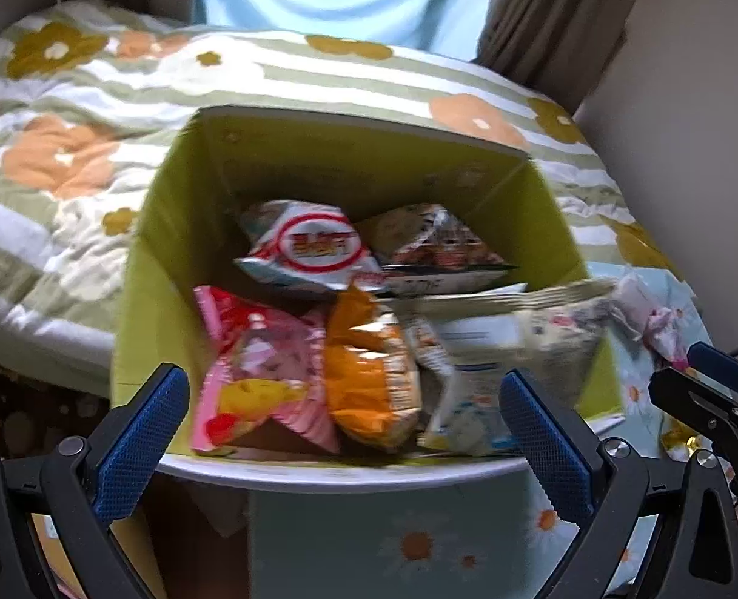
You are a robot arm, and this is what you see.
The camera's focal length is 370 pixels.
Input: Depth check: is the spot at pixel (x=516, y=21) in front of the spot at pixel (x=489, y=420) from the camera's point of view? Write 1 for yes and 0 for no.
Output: 0
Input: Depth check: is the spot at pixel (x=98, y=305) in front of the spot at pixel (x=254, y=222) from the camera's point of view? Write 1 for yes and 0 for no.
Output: 0
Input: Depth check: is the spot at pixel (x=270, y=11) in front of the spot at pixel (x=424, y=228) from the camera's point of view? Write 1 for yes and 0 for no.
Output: 0
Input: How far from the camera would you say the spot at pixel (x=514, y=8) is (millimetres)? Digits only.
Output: 923
